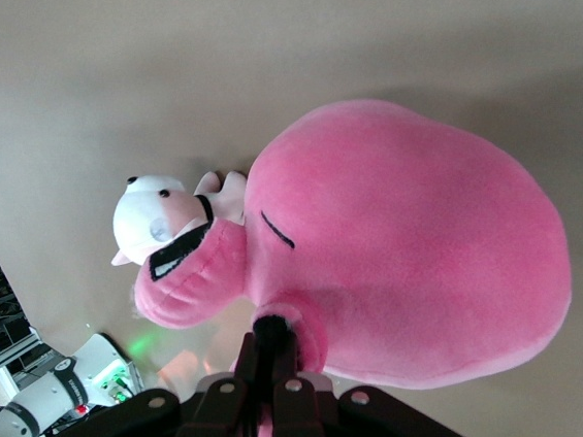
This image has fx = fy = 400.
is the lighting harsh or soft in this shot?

it's pretty soft, with only faint blurry shadows on the surface.

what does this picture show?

a black gripper is at a big pink plush toy, with a small white and pink plush beside it on a plain beige surface and part of a white robot arm in the lower left corner.

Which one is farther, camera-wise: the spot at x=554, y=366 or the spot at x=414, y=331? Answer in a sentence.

Of the spot at x=554, y=366 and the spot at x=414, y=331, the camera is farther from the spot at x=554, y=366.

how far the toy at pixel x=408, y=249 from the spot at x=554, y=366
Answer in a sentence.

The distance from the toy at pixel x=408, y=249 to the spot at x=554, y=366 is 34.6 centimeters.

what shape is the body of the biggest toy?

it's rounded and bulky, kind of like a big egg.

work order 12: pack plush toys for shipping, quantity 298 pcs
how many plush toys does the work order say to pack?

it says to pack 298 pcs.

